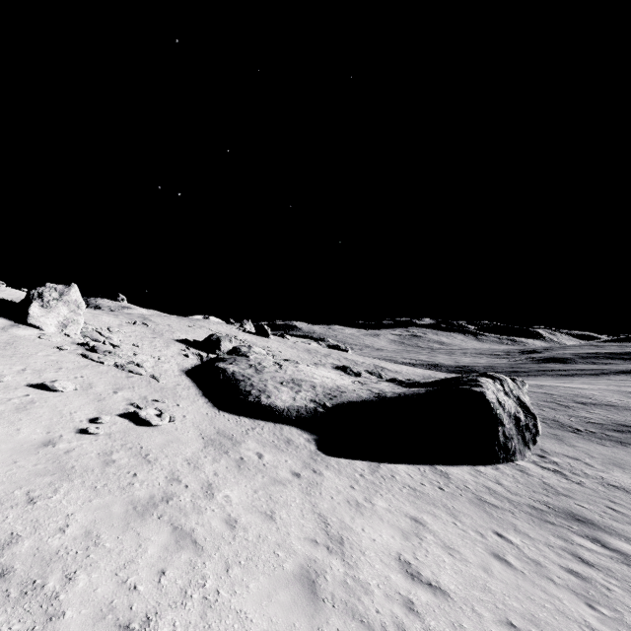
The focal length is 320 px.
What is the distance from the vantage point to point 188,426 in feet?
44.6

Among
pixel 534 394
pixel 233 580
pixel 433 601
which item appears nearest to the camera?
pixel 233 580

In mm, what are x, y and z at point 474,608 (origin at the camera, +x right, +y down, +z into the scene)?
(3239, 5967, 6418)

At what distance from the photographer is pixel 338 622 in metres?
5.37

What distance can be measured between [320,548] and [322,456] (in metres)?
6.82

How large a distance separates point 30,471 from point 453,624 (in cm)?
984

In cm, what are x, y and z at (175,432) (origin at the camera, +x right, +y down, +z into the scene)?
(-557, 463, 1252)

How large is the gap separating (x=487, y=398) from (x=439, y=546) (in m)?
13.4

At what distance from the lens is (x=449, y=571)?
24.8ft

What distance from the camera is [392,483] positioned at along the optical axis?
12852 millimetres

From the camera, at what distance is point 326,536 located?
25.8 feet

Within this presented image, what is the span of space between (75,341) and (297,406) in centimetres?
1423

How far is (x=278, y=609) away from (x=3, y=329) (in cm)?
2015

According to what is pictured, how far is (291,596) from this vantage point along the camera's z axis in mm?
5699

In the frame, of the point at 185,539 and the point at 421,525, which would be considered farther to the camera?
the point at 421,525

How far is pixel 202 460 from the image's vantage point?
10656mm

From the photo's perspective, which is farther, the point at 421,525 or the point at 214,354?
the point at 214,354

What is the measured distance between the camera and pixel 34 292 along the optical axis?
65.0 feet

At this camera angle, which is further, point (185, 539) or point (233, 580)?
point (185, 539)

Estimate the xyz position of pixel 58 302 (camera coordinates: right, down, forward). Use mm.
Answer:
(-16777, -869, 20609)

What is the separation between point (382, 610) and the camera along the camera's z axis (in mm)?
5863

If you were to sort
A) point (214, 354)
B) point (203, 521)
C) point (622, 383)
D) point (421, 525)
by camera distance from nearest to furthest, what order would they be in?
point (203, 521) → point (421, 525) → point (214, 354) → point (622, 383)

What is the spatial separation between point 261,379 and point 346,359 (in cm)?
3830
